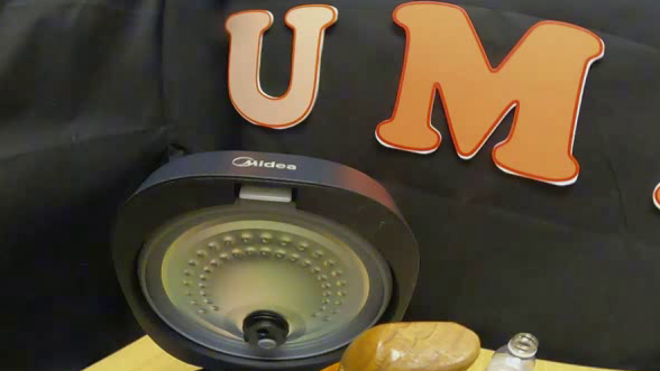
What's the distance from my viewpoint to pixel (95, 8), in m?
around 0.638 m
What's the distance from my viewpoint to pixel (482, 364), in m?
around 0.539 m
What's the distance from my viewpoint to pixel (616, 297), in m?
around 0.482 m
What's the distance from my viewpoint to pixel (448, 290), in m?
around 0.657 m
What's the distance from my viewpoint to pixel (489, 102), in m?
around 0.550 m
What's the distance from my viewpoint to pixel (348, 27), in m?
around 0.642 m
